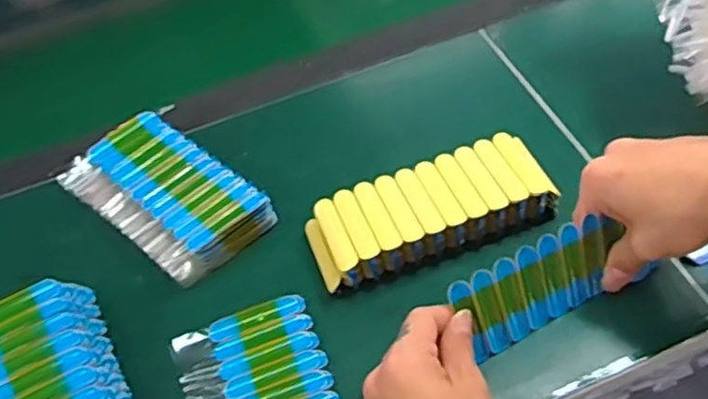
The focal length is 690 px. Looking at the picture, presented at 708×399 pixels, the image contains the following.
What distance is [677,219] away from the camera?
0.370 meters

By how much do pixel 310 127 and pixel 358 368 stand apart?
8.97 inches

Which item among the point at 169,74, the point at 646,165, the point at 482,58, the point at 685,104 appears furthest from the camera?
the point at 169,74

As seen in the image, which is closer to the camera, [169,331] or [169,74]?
[169,331]

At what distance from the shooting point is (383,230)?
46.4 centimetres

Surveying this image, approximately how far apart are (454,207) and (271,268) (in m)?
0.141

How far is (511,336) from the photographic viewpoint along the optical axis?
42.5 cm

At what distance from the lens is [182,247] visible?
0.498 metres

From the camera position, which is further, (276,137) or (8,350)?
(276,137)

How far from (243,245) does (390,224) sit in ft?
0.380

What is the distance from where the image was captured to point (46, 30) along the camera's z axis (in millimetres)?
1376

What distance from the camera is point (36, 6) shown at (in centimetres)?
137.7

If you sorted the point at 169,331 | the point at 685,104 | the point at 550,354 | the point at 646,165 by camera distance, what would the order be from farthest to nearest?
1. the point at 685,104
2. the point at 169,331
3. the point at 550,354
4. the point at 646,165

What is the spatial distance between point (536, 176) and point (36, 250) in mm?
389

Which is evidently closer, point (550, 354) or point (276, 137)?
point (550, 354)

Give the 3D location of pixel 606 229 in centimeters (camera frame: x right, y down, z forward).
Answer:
(15.9, 1.9, 42.7)

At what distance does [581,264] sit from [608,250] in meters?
0.021

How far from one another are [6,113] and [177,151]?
905 millimetres

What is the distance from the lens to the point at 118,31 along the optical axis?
1.482 m

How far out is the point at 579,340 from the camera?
17.84 inches

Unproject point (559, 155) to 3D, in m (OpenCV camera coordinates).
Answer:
(0.161, -0.033, 0.537)

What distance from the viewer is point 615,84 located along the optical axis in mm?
578

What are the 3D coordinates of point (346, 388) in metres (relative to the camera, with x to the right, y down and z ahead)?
(-0.004, 0.120, 0.434)
